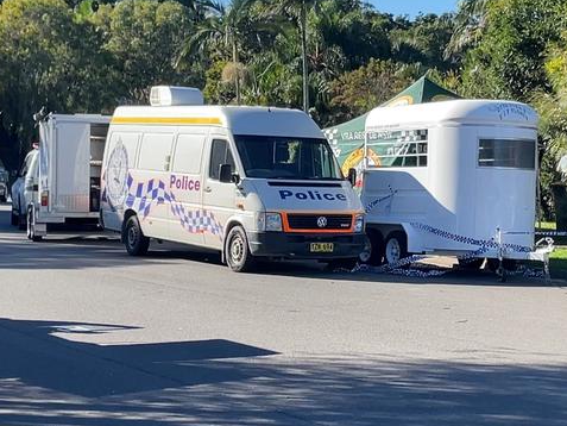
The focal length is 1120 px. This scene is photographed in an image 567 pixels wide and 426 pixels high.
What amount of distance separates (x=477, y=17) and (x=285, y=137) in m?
31.6

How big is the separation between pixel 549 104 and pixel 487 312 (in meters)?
11.7

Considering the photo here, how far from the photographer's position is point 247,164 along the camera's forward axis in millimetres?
18228

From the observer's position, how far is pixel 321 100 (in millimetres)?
44978

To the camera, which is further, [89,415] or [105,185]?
[105,185]

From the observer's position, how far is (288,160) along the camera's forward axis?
18568mm

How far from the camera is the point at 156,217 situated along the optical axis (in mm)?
20585

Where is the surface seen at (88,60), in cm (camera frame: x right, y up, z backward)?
(-928, 727, -5341)

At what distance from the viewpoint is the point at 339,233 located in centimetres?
1808

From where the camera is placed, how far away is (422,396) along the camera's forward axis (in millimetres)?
8840

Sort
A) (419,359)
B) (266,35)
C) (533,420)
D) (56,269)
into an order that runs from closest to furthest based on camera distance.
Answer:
1. (533,420)
2. (419,359)
3. (56,269)
4. (266,35)

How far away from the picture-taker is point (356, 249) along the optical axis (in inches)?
719

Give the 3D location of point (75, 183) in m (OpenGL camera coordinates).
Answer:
(-4.36, 0.61, -23.49)

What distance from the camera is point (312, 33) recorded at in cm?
4807

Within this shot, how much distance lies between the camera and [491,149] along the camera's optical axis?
1844 centimetres

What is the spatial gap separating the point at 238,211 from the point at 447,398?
9.68 m

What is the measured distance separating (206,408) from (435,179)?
434 inches

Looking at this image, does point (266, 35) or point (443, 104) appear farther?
point (266, 35)

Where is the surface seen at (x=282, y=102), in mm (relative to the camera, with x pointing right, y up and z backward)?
(-47, 4325, -44261)

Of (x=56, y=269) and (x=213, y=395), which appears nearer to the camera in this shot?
(x=213, y=395)

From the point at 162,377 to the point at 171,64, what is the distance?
4487cm

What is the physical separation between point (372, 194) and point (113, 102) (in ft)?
117

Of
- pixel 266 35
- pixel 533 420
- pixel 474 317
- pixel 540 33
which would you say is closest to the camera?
pixel 533 420
